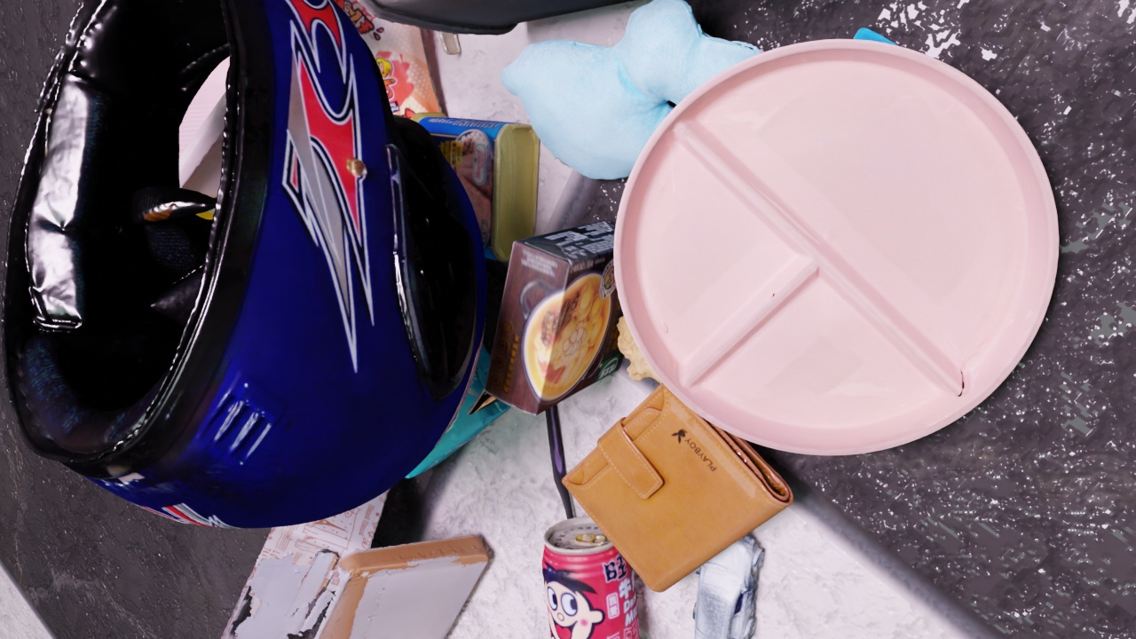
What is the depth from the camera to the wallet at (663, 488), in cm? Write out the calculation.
Opposite edges: (620, 419), (728, 547)
Actual span parallel to the image plane ≈ 11.0 cm
Span in pixels = sqrt((728 - 620)^2 + (547 - 419)^2) = 167 px
Focal length ≈ 810 px
Distance from the camera = focal length * actual span / span in pixels = 810 * 11.0 / 167 = 53.4 cm
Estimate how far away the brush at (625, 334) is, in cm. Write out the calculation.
Opposite edges: (866, 29), (627, 371)
Actual span parallel to the image plane ≈ 25.4 cm
Span in pixels = sqrt((866 - 627)^2 + (371 - 29)^2) = 417 px
Distance from the camera = focal length * actual span / span in pixels = 810 * 25.4 / 417 = 49.3 cm
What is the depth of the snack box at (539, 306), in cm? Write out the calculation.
Opposite edges: (585, 225), (541, 412)
Actual span parallel to the image plane ≈ 12.7 cm
Span in pixels = sqrt((585 - 541)^2 + (412 - 225)^2) = 192 px
Distance from the camera = focal length * actual span / span in pixels = 810 * 12.7 / 192 = 53.6 cm
